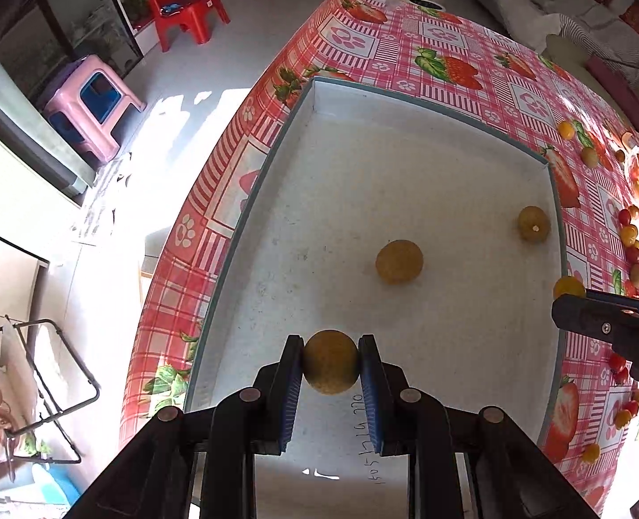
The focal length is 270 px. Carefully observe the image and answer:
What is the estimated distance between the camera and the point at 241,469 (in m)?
0.047

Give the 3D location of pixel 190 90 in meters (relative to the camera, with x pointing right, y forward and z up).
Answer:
(-0.615, 1.007, 0.800)

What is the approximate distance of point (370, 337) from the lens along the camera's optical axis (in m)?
0.110

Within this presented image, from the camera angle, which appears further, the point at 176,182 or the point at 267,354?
the point at 176,182

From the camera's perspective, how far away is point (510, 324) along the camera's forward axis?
0.148 meters

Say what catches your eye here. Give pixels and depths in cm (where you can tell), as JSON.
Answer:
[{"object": "pink stool", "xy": [89, 103]}, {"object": "round brownish-yellow fruit", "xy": [329, 360], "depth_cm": 10.1}, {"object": "red plastic chair", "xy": [184, 10]}]

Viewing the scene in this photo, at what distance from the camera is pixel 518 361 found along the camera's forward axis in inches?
5.51

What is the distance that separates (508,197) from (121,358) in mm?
1006

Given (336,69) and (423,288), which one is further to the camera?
(336,69)

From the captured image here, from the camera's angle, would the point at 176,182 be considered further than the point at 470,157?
Yes

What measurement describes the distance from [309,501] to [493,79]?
0.454 metres

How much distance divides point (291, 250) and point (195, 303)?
0.215ft

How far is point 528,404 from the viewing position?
0.124 m

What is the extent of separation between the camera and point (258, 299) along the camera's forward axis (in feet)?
0.511

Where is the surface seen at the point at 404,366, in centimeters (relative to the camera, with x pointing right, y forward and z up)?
(4.8, 14.3, -6.1)

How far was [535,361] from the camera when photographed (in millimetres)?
135

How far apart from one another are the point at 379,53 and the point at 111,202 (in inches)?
41.87

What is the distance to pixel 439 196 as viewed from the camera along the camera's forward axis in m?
0.177
